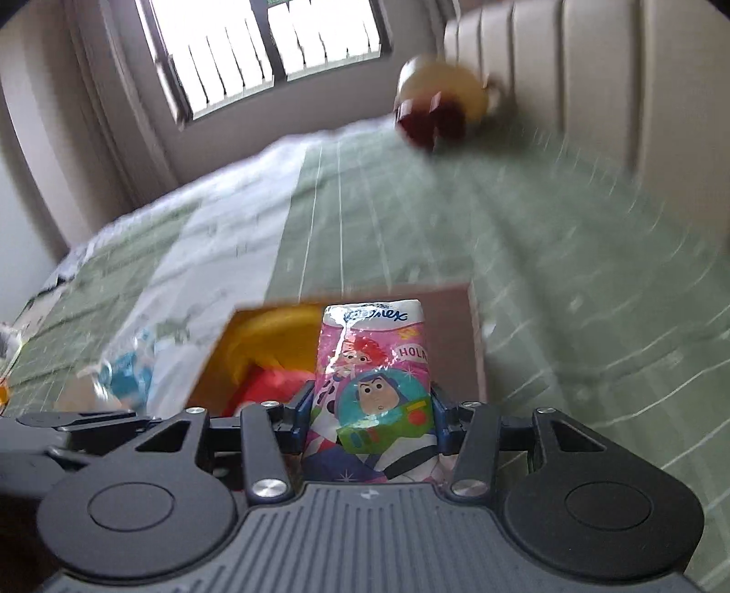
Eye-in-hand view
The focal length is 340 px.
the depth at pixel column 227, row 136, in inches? 67.3
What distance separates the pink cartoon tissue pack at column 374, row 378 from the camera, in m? 0.124
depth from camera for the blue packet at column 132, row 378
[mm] 293
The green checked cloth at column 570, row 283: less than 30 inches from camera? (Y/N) Y
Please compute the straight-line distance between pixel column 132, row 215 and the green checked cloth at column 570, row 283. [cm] 148.4
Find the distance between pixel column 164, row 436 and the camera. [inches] 2.8
